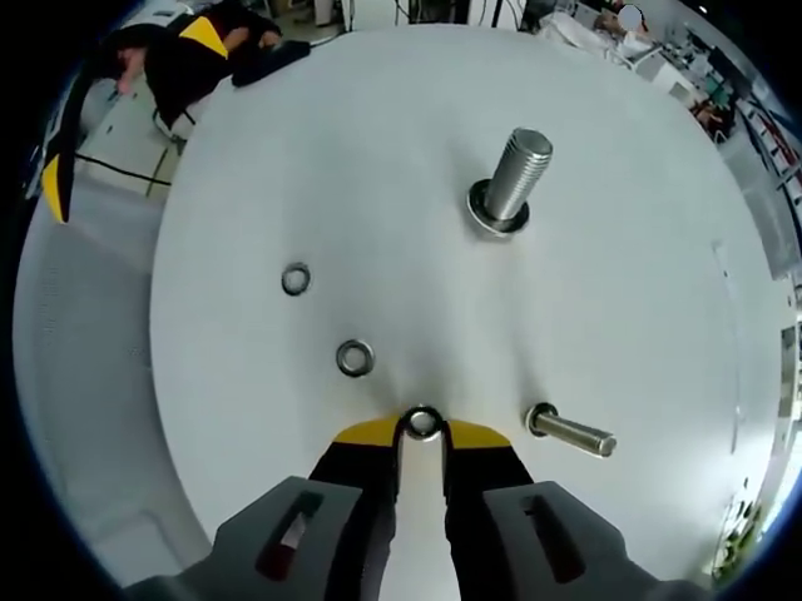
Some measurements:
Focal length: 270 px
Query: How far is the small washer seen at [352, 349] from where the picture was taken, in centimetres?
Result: roughly 13.1 centimetres
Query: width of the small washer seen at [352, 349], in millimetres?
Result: roughly 20 millimetres
